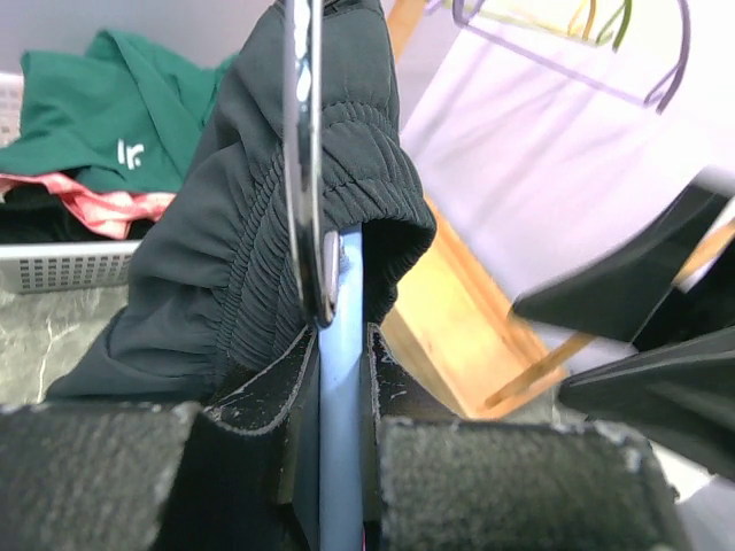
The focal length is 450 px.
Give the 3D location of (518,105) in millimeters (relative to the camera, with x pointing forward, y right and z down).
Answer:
(831, 284, -323)

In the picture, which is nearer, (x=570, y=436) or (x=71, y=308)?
(x=570, y=436)

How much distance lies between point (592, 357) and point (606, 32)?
1.788ft

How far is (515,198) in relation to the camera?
0.87 metres

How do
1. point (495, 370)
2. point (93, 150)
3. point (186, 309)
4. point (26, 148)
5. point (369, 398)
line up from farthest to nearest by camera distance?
point (495, 370), point (93, 150), point (26, 148), point (186, 309), point (369, 398)

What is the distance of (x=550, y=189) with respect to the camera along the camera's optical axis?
81.6 centimetres

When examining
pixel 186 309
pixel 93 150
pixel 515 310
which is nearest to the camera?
pixel 186 309

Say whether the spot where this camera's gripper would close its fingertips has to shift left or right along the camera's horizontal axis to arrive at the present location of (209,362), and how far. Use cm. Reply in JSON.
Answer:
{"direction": "left", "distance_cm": 4.9}

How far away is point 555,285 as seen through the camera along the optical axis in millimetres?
237

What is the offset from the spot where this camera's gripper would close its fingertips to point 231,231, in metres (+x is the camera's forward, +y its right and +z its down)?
(0.009, -0.041, -0.034)

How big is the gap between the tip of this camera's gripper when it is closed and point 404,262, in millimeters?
37

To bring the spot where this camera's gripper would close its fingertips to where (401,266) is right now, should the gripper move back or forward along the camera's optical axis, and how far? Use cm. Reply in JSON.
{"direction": "forward", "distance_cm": 2.1}

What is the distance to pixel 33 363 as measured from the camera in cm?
41.6

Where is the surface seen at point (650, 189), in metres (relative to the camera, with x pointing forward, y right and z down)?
(0.701, 0.449, -0.140)

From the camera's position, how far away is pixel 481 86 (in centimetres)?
87.8

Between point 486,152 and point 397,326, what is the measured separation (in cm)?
46.5

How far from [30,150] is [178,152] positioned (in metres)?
0.14

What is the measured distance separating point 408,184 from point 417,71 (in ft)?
2.85

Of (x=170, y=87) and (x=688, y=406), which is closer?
(x=688, y=406)

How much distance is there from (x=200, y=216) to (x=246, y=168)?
0.03 meters

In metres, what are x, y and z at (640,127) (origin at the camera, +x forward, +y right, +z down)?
(0.696, 0.430, -0.236)

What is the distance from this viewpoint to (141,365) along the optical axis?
164 millimetres

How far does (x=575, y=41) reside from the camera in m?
0.74

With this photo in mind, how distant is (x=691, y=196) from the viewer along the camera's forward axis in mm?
223

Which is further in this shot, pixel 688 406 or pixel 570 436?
pixel 688 406

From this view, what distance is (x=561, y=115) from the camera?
2.561ft

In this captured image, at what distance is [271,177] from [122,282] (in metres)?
0.43
